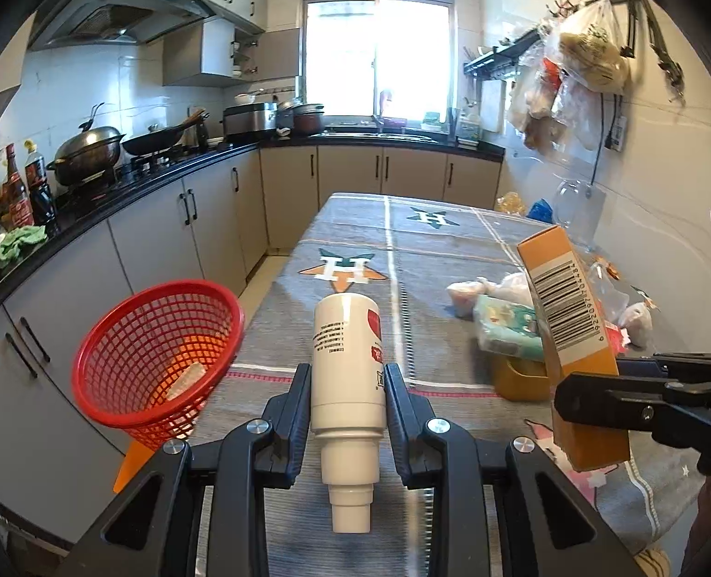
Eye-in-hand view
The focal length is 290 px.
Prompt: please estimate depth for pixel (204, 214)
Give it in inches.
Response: Approximately 41.7 inches.

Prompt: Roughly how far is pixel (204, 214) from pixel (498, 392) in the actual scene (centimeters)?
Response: About 121.2 centimeters.

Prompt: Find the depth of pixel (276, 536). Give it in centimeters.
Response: That's 10.9 centimeters.

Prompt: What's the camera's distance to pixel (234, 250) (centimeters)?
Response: About 138.9 centimeters from the camera.

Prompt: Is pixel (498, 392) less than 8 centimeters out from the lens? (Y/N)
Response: N.

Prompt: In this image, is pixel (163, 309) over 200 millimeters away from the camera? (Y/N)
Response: Y.

